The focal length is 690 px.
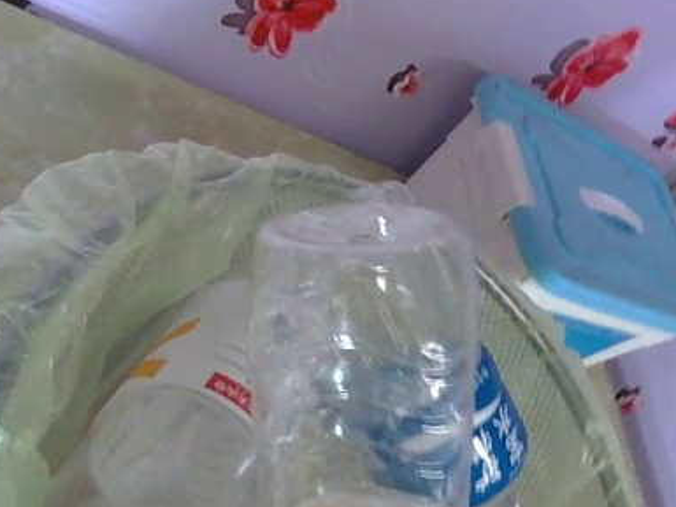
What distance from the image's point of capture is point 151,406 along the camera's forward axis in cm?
21.7

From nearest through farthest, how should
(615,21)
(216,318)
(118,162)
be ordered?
(118,162) → (216,318) → (615,21)

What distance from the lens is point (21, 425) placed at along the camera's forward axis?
0.167m

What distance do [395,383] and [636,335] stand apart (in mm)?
625

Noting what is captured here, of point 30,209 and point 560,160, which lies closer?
point 30,209

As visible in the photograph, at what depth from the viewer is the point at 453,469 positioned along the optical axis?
7.32 inches

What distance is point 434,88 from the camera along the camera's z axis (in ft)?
2.475

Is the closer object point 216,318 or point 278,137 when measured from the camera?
point 216,318

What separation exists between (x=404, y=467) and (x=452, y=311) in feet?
0.145

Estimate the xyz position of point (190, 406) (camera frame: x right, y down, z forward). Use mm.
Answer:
(-46, 48, 217)

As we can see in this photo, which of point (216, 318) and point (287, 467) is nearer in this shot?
point (287, 467)

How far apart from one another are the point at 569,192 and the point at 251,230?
480mm

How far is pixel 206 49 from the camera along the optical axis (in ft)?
2.227

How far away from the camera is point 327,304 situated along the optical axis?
179 millimetres

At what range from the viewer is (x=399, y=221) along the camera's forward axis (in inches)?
7.52

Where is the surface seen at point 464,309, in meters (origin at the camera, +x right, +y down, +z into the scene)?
(0.034, 0.015, 0.185)

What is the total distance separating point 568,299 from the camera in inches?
23.14

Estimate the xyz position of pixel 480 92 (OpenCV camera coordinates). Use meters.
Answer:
(0.136, -0.153, 0.667)

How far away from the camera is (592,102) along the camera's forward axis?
802 mm

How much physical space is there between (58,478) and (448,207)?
530 mm

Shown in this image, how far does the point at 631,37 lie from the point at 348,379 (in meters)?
0.675

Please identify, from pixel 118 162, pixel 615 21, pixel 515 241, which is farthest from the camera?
pixel 615 21

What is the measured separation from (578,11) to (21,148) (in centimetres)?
52.5
